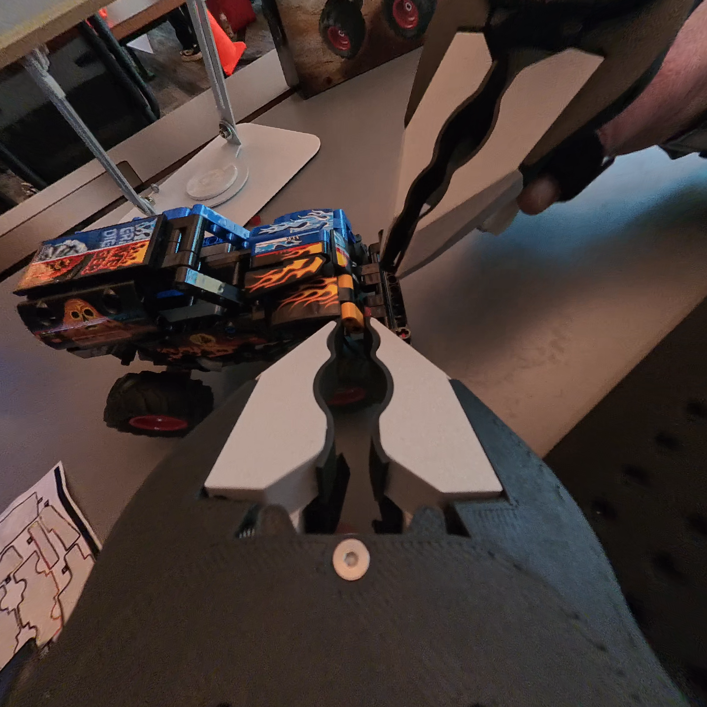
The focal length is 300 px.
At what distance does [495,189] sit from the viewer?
12.2 centimetres

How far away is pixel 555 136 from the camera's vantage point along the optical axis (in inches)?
4.31

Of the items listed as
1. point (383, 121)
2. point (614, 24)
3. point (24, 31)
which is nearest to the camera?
point (614, 24)

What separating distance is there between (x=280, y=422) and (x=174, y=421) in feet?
0.448

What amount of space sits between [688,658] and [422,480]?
0.431 feet

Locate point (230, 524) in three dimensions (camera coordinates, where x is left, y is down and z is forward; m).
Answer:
(0.024, 0.033, 0.058)

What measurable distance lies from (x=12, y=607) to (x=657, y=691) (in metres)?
0.300

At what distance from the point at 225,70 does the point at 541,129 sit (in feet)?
11.199

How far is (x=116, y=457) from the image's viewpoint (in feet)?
0.691

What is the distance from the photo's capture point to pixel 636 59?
99 mm

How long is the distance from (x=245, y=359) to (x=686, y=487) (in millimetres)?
207

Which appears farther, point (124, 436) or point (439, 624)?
point (124, 436)

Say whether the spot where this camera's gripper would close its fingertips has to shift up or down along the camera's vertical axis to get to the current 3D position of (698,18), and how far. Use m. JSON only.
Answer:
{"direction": "up", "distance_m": 0.119}

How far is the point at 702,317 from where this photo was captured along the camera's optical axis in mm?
159

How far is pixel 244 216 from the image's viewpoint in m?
0.303

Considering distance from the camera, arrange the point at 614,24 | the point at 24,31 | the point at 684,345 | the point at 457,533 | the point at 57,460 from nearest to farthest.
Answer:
1. the point at 457,533
2. the point at 614,24
3. the point at 684,345
4. the point at 24,31
5. the point at 57,460

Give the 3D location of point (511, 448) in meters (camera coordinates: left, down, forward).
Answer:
(-0.039, 0.023, 0.072)

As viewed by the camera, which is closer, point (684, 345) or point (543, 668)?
point (543, 668)

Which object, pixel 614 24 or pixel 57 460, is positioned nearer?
pixel 614 24

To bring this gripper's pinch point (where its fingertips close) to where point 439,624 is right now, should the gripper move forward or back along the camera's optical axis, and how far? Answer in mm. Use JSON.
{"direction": "back", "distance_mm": 109}

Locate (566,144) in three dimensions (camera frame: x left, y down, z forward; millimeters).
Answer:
(-80, -78, 111)

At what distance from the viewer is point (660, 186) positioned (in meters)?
0.215

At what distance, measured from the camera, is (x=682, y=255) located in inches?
7.41

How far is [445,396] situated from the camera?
89 mm

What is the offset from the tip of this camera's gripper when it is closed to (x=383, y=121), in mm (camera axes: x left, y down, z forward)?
(-33, -245, 181)

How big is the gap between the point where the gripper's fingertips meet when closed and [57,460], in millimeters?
249
